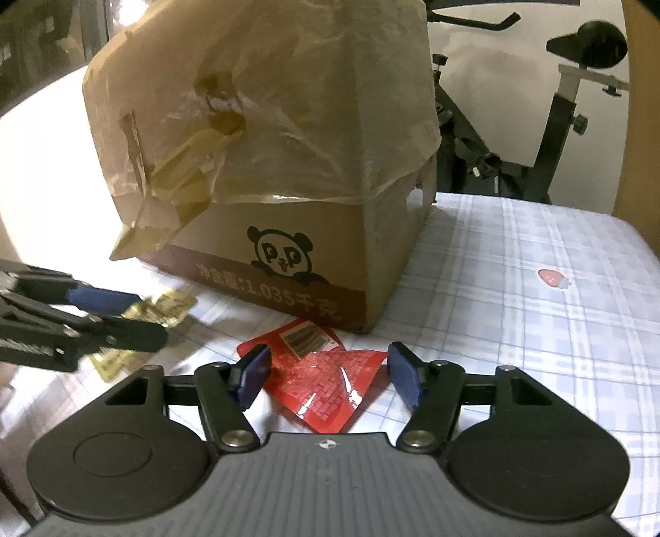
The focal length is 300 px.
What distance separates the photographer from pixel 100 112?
188mm

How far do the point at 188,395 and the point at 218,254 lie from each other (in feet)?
0.441

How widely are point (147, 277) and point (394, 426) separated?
266mm

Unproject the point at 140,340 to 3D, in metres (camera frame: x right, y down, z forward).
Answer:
(-0.097, 0.033, 0.137)

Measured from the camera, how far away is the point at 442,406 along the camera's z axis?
70mm

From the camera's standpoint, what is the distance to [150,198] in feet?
0.664

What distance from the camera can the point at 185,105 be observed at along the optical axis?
14.0 centimetres

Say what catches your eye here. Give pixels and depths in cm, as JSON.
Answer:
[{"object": "red snack packet", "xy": [326, 380], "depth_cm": 14.6}, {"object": "panda logo", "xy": [282, 258], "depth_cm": 17.5}]

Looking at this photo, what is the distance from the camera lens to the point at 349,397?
0.140m

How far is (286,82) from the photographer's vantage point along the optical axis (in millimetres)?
110

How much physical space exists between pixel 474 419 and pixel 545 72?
1.079m

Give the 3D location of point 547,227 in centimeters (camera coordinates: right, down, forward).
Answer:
(22.6, -5.0, 25.9)

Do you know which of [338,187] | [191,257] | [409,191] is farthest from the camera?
[191,257]

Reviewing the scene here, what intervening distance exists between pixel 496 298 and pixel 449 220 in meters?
0.120

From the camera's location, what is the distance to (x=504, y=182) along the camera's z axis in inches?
29.57

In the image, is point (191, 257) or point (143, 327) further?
point (191, 257)

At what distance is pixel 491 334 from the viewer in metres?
0.166

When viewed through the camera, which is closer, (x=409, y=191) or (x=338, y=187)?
(x=338, y=187)
